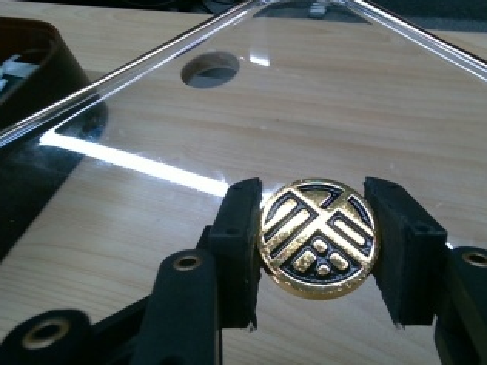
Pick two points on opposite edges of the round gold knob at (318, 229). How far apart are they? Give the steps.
True span ≈ 3.1 cm
Endpoints: (318, 179), (318, 298)
Span in pixels = 298 - 179 = 119 px
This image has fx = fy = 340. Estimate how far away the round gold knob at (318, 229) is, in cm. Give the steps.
Depth = focal length × true span / span in pixels = 340 × 3.1 / 119 = 8.9 cm
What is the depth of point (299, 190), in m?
0.091
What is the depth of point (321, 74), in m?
0.268
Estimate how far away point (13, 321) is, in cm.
17.2
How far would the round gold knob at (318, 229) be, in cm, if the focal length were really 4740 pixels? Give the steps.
Depth = focal length × true span / span in pixels = 4740 × 3.1 / 119 = 123.5 cm
